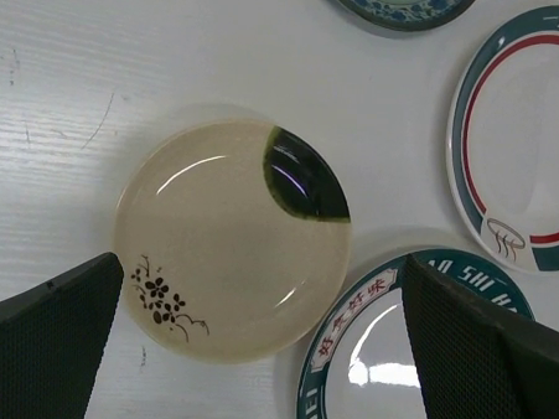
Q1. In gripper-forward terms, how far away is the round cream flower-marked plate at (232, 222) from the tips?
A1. 4.2 inches.

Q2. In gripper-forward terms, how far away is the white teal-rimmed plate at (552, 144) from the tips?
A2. 7.7 inches.

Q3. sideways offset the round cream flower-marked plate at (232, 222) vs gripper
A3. 0.9 inches to the left.

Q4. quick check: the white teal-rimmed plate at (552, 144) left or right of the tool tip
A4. Right.

